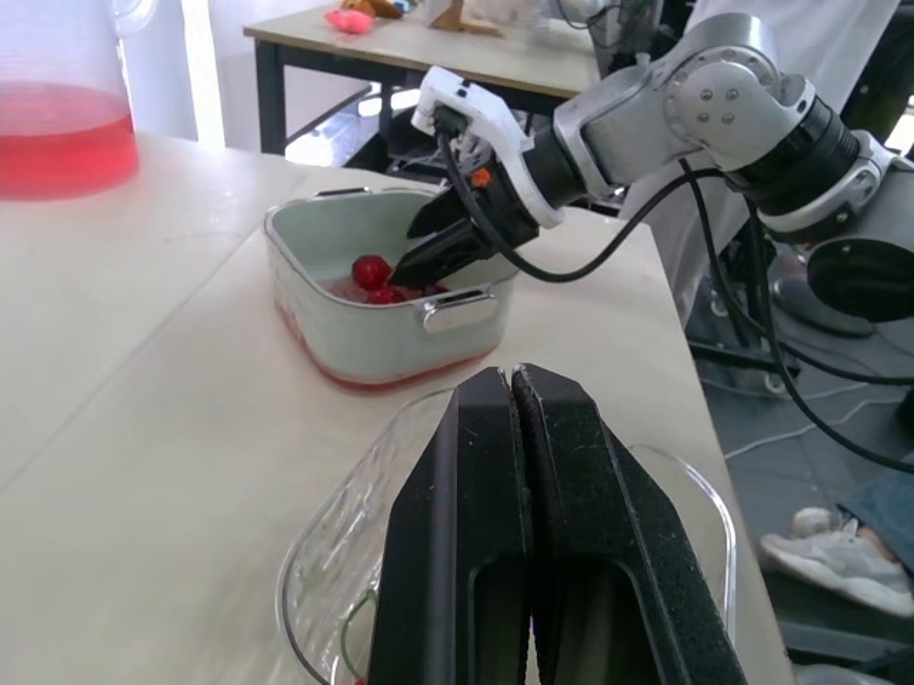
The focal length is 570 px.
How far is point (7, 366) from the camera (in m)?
0.341
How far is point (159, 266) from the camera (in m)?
0.448
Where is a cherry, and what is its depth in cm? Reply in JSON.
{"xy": [373, 271], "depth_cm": 41.0}
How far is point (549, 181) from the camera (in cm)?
31.7
